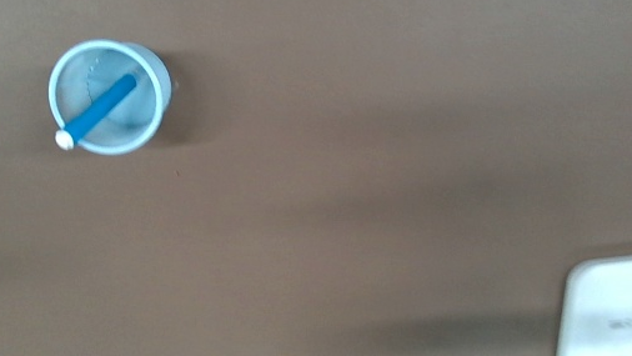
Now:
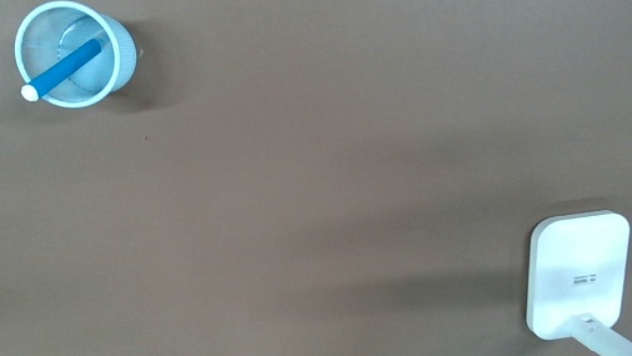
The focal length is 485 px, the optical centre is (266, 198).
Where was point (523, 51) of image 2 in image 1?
[574, 93]
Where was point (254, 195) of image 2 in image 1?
[288, 234]
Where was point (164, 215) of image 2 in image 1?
[193, 252]
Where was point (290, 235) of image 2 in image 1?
[323, 274]
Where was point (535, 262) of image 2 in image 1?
[570, 305]
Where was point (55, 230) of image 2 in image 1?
[79, 266]
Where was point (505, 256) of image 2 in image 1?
[540, 298]
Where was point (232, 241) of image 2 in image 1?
[263, 280]
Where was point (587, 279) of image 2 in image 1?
[623, 323]
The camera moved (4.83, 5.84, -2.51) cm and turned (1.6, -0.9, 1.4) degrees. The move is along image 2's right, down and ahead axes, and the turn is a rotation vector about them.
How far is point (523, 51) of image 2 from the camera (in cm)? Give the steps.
In image 1: (574, 93)
Lens distortion: small
With the camera's turn undone = (574, 93) rotated by (-1.6, 0.9, -1.4) degrees = (580, 99)
Shift in x = 580 - 523 = 57 px
Pixels from centre = 580 - 266 = 314 px
Depth = (focal length · move right - pixels from centre · move ahead) / shift = (485 · 4.83 - 314 · (-2.51)) / 57 = (2342.55 - (-788.14)) / 57 = 3130.69 / 57 = 54.9 cm
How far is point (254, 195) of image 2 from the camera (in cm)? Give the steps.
In image 1: (288, 234)
Lens distortion: small
With the camera's turn undone = (288, 234) rotated by (-1.6, 0.9, -1.4) degrees = (297, 247)
Shift in y = 247 - 195 = 52 px
Pixels from centre = 247 - 198 = 49 px
Depth = (focal length · move down - pixels from centre · move ahead) / shift = (485 · 5.84 - 49 · (-2.51)) / 52 = (2832.4 - (-122.99)) / 52 = 2955.39 / 52 = 56.8 cm
